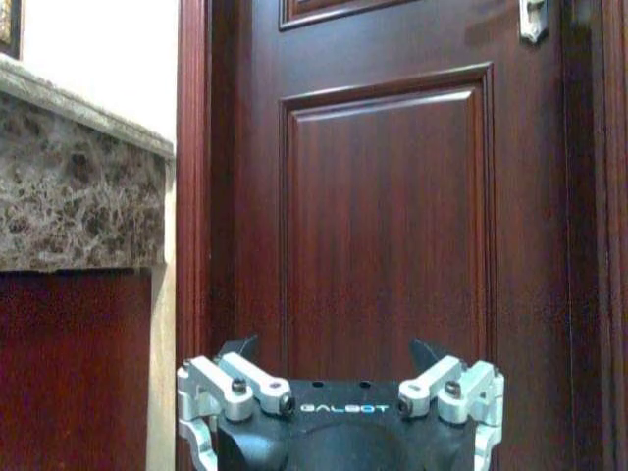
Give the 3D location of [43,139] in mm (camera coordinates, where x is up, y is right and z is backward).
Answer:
(114, -417, -482)

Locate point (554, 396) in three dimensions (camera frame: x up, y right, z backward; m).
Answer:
(-0.215, 0.434, -0.578)

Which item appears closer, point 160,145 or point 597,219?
point 597,219

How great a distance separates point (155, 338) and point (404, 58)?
73.0 centimetres

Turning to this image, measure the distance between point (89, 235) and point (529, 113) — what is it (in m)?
0.825

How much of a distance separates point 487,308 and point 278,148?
1.716ft

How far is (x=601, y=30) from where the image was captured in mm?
494

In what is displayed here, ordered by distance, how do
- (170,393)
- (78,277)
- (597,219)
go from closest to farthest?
(597,219) → (78,277) → (170,393)

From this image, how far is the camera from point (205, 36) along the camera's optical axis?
701 mm

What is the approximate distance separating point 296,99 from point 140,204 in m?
0.384

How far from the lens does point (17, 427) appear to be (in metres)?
0.488

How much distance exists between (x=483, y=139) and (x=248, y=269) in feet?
1.832

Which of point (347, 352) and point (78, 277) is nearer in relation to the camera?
point (78, 277)

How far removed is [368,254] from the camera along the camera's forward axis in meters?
0.696

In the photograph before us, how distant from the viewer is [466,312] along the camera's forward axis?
633 mm

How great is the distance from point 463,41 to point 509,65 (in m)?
0.096

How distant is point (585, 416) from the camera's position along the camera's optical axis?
0.517 m

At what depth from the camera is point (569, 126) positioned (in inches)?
22.42

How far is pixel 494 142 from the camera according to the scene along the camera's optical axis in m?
0.628

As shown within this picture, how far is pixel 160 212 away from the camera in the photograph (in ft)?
2.304

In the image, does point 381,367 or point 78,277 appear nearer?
point 78,277

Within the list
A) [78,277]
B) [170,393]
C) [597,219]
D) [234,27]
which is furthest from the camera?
[234,27]

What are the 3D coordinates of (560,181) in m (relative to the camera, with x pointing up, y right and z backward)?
(0.082, 0.450, -0.586)
